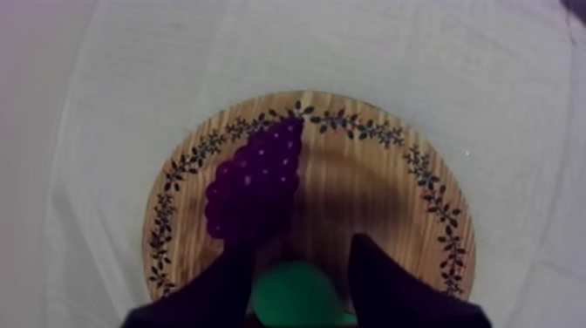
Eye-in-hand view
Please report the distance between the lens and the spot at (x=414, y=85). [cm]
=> That's 28.8 centimeters.
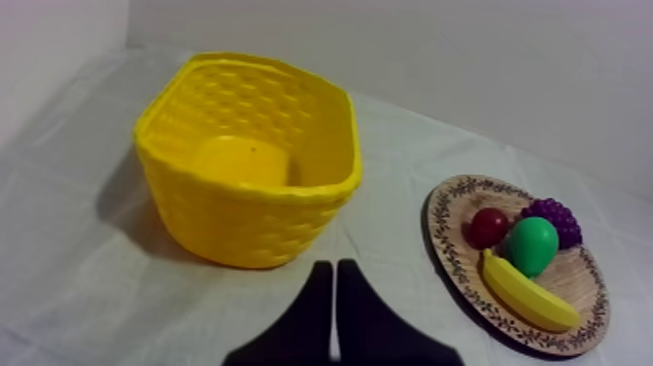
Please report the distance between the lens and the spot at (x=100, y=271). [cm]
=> That's 27.8 centimeters.
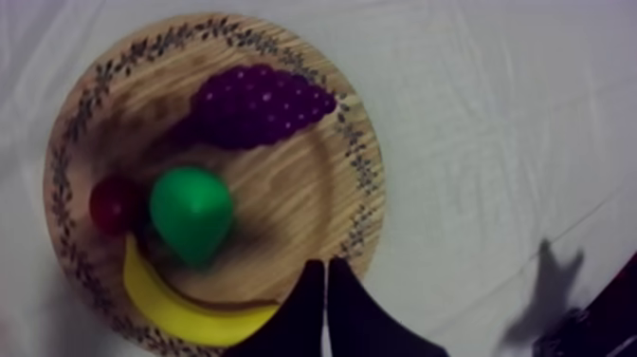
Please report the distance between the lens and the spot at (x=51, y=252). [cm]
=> That's 28.6 centimeters.
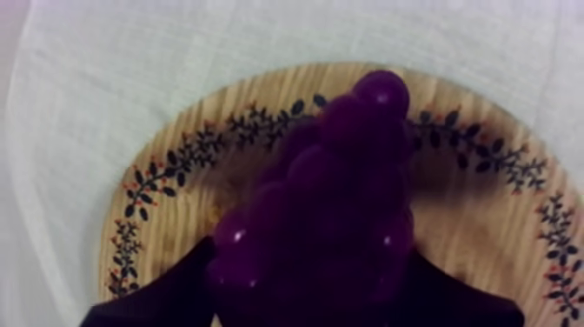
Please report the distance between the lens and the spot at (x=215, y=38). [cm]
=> That's 17.7 centimeters.
